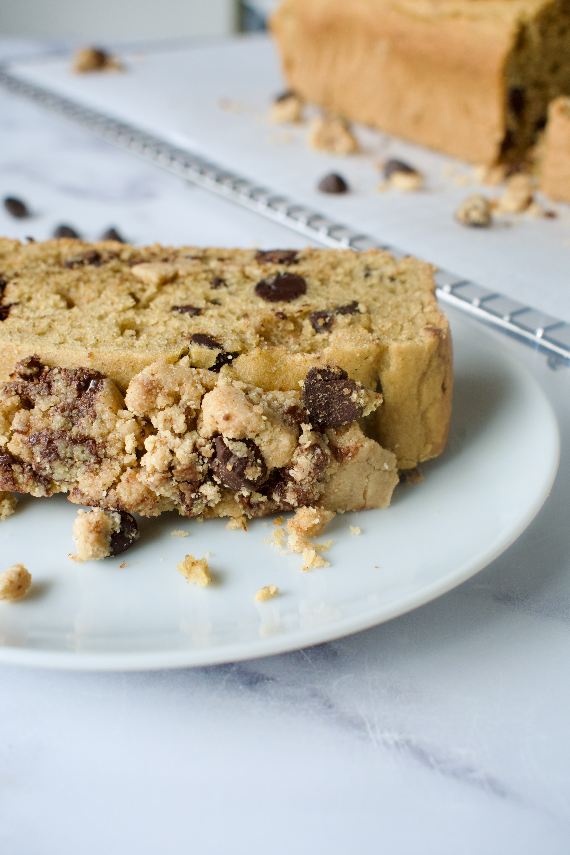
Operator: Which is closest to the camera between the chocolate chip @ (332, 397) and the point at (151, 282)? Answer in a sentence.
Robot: The chocolate chip @ (332, 397) is closest.
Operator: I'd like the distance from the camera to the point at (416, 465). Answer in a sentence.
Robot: The depth is 20.7 cm.
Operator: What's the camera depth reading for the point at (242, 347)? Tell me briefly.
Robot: Close to 19.8 cm.
